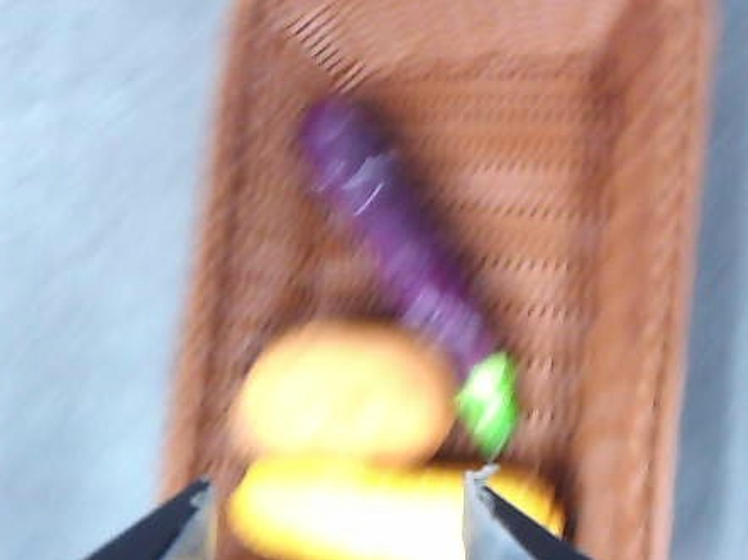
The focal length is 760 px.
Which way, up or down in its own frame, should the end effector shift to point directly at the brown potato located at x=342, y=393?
Down

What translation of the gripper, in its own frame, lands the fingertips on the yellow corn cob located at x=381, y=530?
Right by 12 mm, down by 97 mm, forward by 130 mm

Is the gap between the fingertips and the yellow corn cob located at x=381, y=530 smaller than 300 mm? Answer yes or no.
Yes

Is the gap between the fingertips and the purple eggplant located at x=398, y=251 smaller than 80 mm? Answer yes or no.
No

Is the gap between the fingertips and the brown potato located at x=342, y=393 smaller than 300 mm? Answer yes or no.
Yes

